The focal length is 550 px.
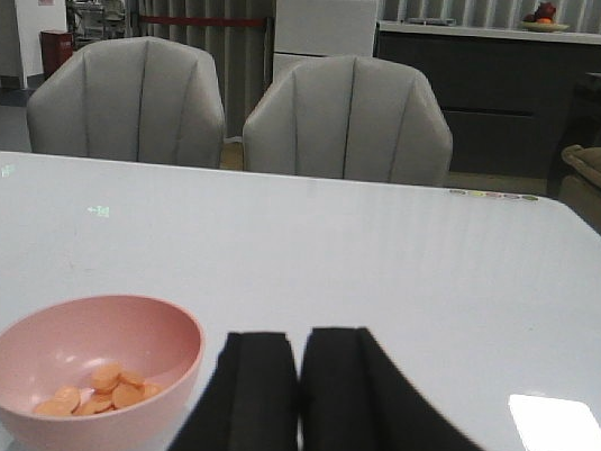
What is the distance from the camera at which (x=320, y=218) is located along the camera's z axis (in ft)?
2.44

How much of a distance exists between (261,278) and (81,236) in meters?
0.23

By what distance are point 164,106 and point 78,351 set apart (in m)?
1.05

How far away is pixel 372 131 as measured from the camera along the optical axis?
4.265 feet

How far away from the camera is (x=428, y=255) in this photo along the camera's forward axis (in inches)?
25.80

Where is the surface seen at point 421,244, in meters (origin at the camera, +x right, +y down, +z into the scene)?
(0.149, 0.023, 0.686)

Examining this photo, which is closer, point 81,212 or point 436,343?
point 436,343

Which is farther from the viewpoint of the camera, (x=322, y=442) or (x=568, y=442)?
(x=568, y=442)

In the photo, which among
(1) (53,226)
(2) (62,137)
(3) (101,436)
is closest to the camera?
(3) (101,436)

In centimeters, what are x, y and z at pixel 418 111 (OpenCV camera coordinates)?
(26.2, -25.2, 123.7)

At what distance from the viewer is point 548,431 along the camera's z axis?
394mm

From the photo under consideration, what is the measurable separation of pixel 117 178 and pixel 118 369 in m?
0.51

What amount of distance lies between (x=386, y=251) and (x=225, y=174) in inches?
13.91

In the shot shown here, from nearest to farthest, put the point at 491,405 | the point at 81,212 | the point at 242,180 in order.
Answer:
the point at 491,405 < the point at 81,212 < the point at 242,180

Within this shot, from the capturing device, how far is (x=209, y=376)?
1.353 ft

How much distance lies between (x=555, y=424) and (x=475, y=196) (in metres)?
0.52

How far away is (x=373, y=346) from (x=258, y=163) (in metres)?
1.16

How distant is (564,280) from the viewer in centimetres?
62.2

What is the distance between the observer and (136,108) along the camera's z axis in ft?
4.55

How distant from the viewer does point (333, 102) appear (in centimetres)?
131.6

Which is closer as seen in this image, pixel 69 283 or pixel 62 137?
pixel 69 283

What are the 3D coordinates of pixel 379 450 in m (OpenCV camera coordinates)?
(0.012, 0.034, 0.084)

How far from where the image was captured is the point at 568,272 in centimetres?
64.2
